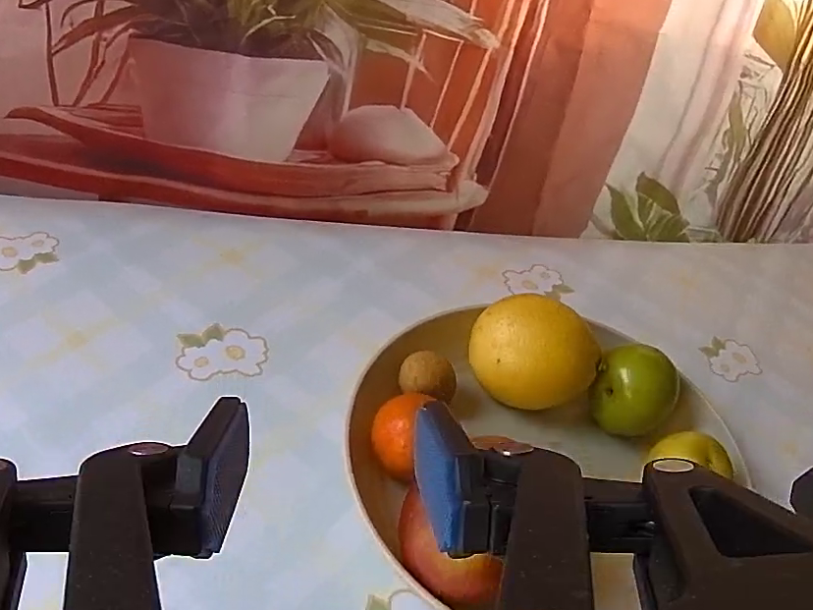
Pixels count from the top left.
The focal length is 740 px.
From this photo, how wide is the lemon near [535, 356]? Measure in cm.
5.7 cm
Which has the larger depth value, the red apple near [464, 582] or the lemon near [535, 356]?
the lemon
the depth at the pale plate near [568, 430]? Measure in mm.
336 mm
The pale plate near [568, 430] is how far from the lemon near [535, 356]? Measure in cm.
5.0 cm
